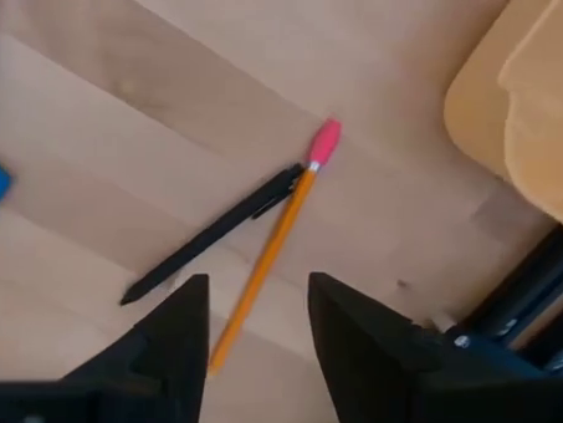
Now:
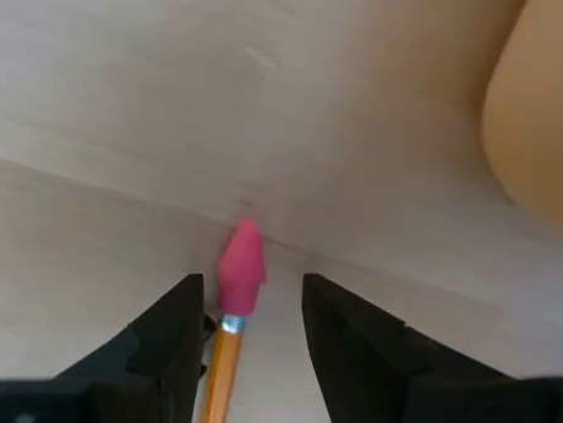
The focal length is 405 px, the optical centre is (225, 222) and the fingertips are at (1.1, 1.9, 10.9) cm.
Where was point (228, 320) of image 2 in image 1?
[313, 164]
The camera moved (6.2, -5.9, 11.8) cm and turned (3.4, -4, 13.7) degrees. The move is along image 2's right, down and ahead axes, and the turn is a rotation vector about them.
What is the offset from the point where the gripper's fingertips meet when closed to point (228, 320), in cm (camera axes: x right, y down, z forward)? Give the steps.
Match in image 1: (313, 164)
Lens distortion: small
Corrected for the turn = (313, 164) rotated by (-3.4, 4, -13.7) degrees = (328, 165)
Shift in y = 165 - 320 = -155 px
Pixels from centre = 165 - 222 = -57 px
Depth = (focal length * move down - pixels from centre * move ahead) / shift = (405 * (-5.9) - (-57) * 11.8) / (-155) = (-2389.5 - (-672.6)) / (-155) = -1716.9 / (-155) = 11.1 cm
Right of the camera = (x - centre x) * depth / focal length = (228 - 225) * 11.1 / 405 = 0.1 cm
Down from the camera = (y - centre y) * depth / focal length = (320 - 222) * 11.1 / 405 = 2.7 cm
Offset = (right, down, depth) - fingertips = (0.1, 2.7, 11.1) - (1.1, 1.9, 10.9) = (-1.0, 0.8, 0.2) cm
Is that point where the fingertips would close? yes
